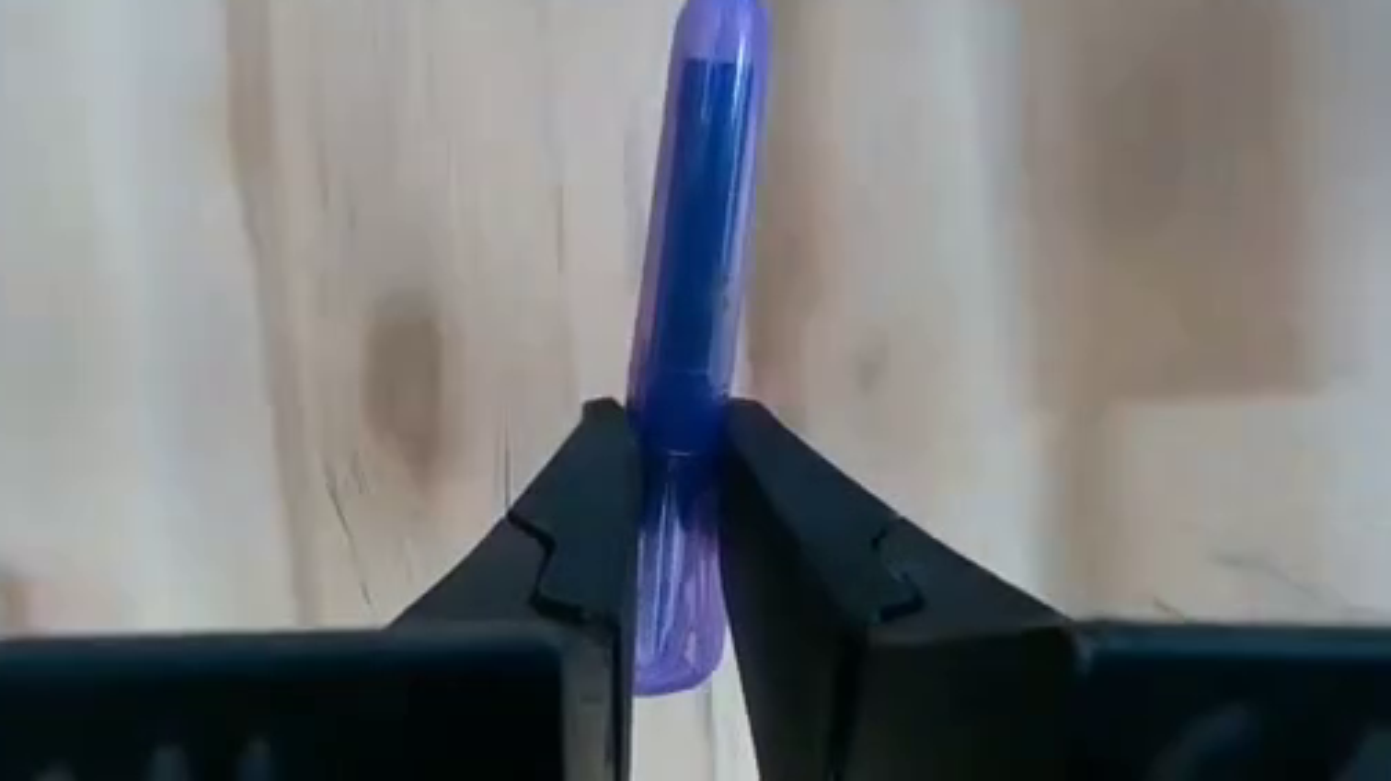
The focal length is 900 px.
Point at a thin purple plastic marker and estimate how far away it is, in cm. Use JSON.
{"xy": [694, 282], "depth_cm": 9.4}
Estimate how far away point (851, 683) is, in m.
0.060
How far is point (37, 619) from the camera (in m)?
0.186
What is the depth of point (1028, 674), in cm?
4.0
